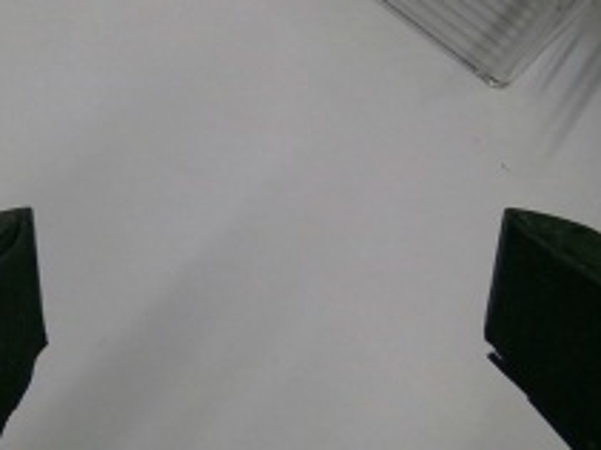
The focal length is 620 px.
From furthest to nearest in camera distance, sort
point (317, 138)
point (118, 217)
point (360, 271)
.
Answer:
1. point (317, 138)
2. point (360, 271)
3. point (118, 217)

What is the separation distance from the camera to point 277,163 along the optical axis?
0.267 meters

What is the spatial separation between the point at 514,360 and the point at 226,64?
0.716 feet

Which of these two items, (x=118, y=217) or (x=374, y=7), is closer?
(x=118, y=217)

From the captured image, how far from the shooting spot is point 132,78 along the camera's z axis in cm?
26.3

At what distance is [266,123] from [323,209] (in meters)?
0.047

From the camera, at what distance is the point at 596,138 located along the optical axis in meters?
0.337

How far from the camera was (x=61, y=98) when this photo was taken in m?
0.248

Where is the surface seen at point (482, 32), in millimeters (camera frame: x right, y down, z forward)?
(95, -101, 344)

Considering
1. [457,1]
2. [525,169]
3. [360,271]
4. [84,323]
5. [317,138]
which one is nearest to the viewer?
[84,323]

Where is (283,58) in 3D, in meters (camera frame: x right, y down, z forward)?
(-0.009, -0.078, 0.295)

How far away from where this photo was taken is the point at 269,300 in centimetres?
23.8

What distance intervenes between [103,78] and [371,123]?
0.122m

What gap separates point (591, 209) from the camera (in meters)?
0.313

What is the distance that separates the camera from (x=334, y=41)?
1.017ft

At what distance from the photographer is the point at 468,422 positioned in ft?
0.795

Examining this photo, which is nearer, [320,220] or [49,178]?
[49,178]

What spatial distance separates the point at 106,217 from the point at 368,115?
13.2 cm

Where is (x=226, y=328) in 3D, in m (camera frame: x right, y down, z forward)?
(-0.028, 0.039, 0.227)

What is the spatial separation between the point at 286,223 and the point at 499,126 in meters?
0.130

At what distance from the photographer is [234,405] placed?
216 millimetres

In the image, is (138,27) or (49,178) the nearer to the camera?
(49,178)

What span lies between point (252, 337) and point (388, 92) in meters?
0.143
